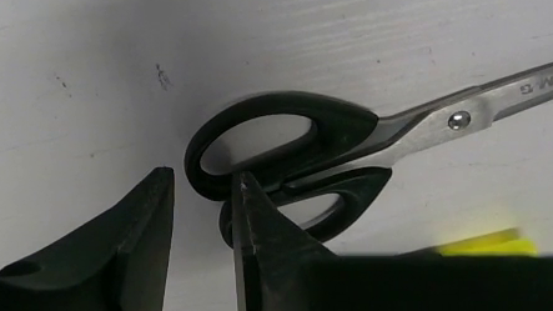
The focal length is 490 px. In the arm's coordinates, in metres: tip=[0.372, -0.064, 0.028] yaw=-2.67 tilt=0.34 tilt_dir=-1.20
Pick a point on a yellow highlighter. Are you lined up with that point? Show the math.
Yellow highlighter: at (478, 244)
Where the gripper would land: (201, 155)
Gap right in the picture ≈ 0.107 m
Gap up in the picture ≈ -0.046 m
Picture right, in the arm's axes = (cos(yaw), sin(yaw)) = (cos(-2.67), sin(-2.67)) = (-0.891, -0.454)
Picture up, in the arm's axes = (-sin(yaw), cos(yaw)) = (0.454, -0.891)
Move = gap right × picture right + gap up × picture up = 0.107 × (-0.891, -0.454) + (-0.046) × (0.454, -0.891) = (-0.116, -0.008) m
Target = tip + move = (0.372, -0.064) + (-0.116, -0.008) = (0.256, -0.072) m
Length of the move = √((-0.116)² + (-0.008)²) = 0.116 m
Lined up (within 0.02 m)? 0.116 ≥ 0.02, so no
